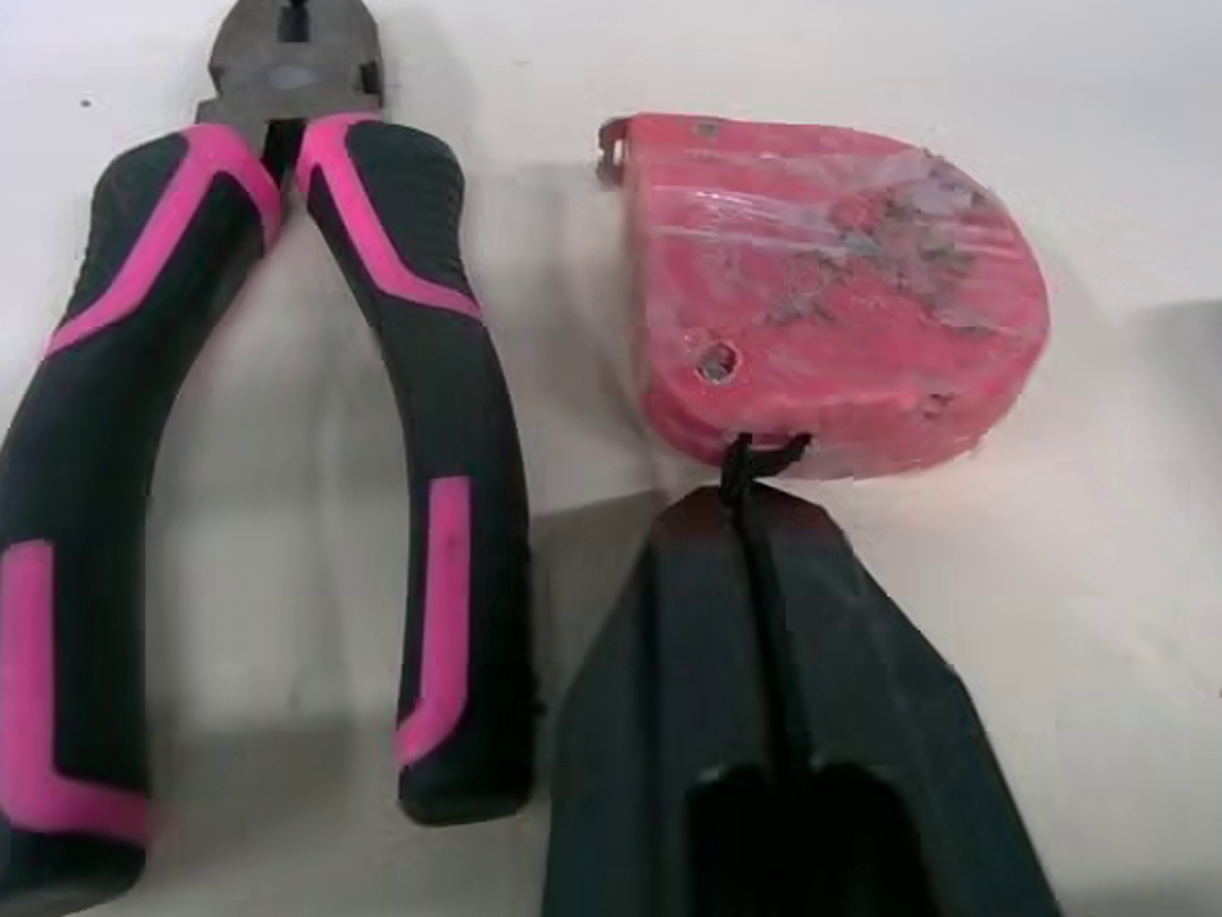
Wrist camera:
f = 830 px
Operator: check: width of the pink tape measure < 0.04 m? (yes/no)
Robot: No.
Operator: How far is it from the pink tape measure over to the pink-and-black pliers?
Robot: About 0.047 m.
